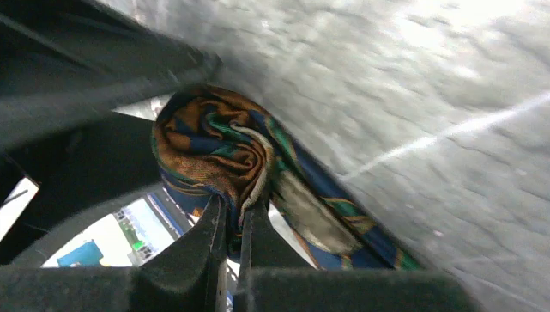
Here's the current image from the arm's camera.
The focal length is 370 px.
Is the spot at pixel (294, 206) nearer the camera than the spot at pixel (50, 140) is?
yes
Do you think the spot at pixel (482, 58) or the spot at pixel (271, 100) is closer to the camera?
spot at pixel (482, 58)
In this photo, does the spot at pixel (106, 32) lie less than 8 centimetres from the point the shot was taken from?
no
